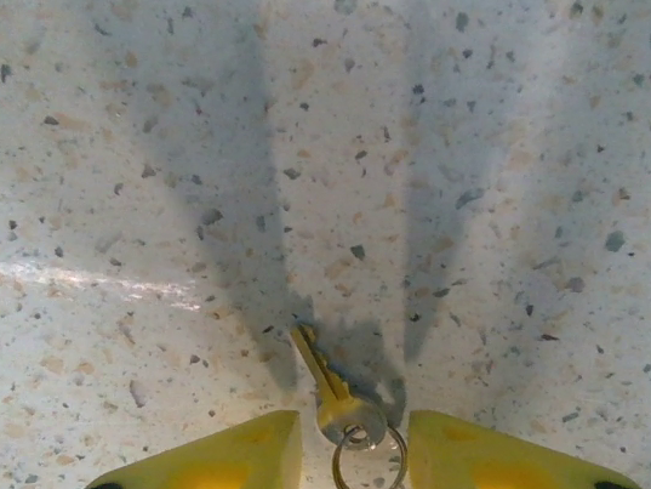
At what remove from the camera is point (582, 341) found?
0.09 meters

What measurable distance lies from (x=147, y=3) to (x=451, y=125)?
50 millimetres

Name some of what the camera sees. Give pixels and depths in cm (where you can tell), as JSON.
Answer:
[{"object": "loose ring", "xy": [403, 461]}, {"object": "key", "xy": [327, 386], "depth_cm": 9.1}]

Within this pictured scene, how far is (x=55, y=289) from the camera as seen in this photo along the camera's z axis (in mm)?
88

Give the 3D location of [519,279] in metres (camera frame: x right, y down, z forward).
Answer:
(0.036, 0.007, 0.086)

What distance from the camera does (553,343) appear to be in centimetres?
9.0

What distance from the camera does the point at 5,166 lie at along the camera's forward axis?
0.08 m

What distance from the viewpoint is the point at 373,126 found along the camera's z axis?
78 millimetres

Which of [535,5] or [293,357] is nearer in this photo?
[535,5]

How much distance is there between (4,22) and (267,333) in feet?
0.21

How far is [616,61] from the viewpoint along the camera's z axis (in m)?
0.07

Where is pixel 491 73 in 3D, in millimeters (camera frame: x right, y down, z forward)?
(26, -27, 75)

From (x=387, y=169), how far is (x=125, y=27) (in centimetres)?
4.6

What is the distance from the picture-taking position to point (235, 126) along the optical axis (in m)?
0.08

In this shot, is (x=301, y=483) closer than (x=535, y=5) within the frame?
No

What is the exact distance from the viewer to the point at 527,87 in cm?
7.5
